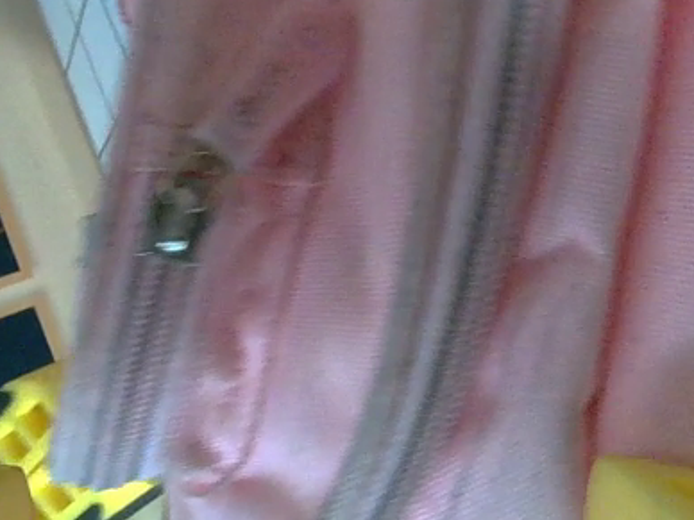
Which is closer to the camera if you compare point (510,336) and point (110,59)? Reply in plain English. Out of point (510,336) and point (110,59), closest to the camera is point (510,336).
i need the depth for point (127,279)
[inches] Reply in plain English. Along the camera's viewing axis, point (127,279) is 5 inches out.
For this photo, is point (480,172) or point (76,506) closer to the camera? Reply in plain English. Of point (480,172) and point (76,506), the lower depth value goes to point (480,172).
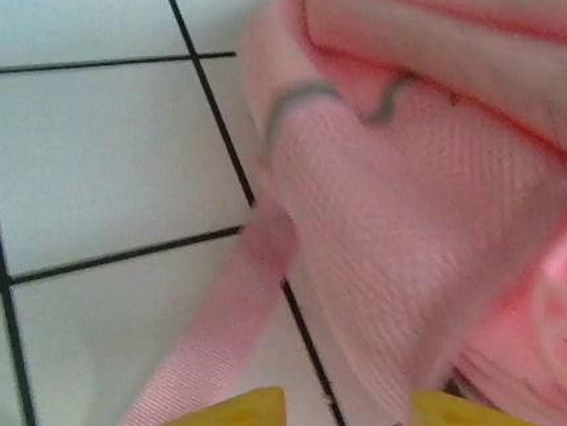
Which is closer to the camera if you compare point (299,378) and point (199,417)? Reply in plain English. Out of point (299,378) and point (199,417), closest to the camera is point (199,417).
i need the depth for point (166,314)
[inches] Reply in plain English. Along the camera's viewing axis, point (166,314) is 8 inches out.
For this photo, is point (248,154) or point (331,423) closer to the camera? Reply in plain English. Of point (248,154) and point (331,423), the lower depth value goes to point (331,423).
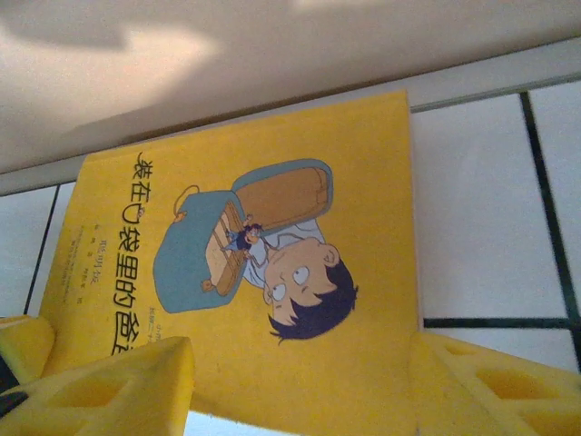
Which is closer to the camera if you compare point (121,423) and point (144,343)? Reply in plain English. Out of point (121,423) and point (144,343), closest to the camera is point (121,423).
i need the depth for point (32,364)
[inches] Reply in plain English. Along the camera's viewing axis, point (32,364) is 7 inches out.
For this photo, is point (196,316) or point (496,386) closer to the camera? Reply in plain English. Of point (196,316) and point (496,386), the lower depth value goes to point (496,386).
